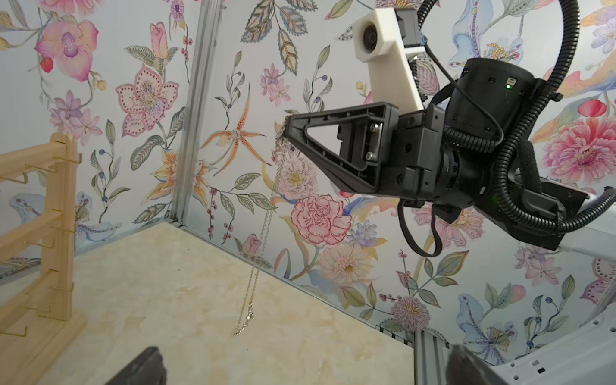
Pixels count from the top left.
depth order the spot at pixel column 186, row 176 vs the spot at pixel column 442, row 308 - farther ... the spot at pixel column 186, row 176
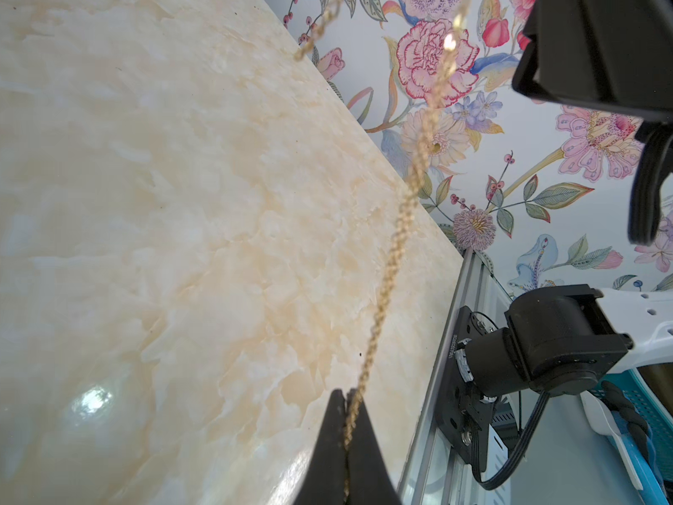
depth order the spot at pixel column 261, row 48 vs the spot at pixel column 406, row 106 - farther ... the spot at pixel column 406, row 106
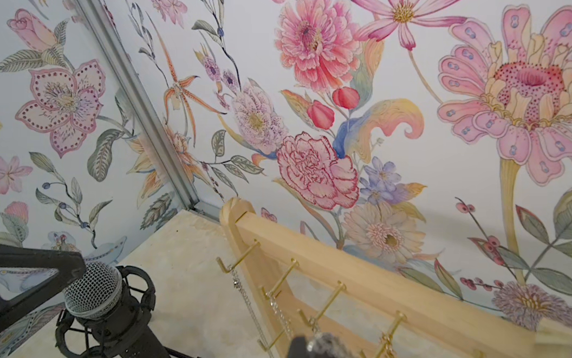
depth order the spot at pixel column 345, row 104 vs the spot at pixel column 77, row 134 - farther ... the spot at pixel column 77, row 134
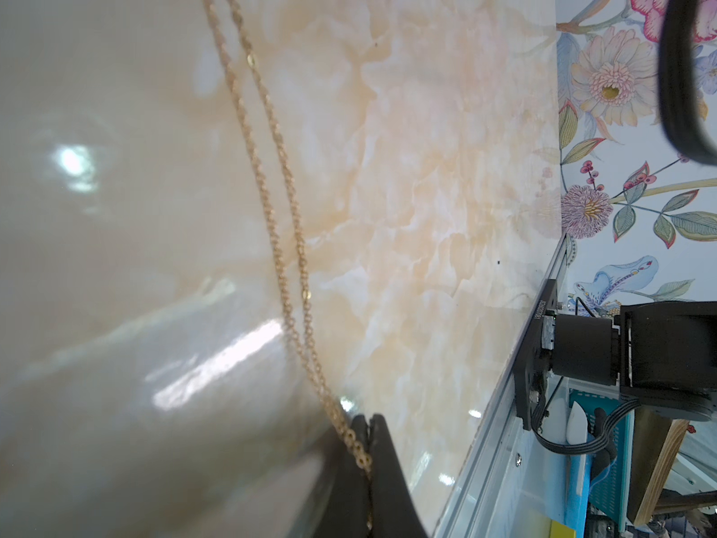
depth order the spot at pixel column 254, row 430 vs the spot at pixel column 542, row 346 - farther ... the spot at pixel column 542, row 346
